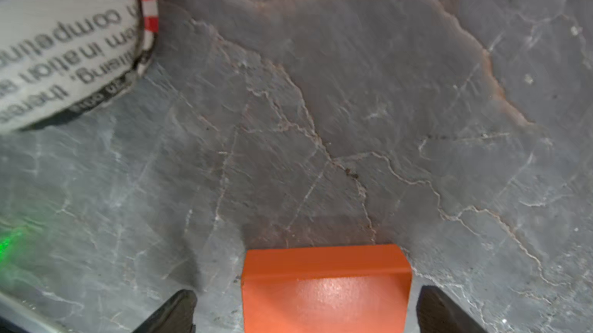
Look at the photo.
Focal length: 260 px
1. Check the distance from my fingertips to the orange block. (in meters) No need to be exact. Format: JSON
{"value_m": 0.01}
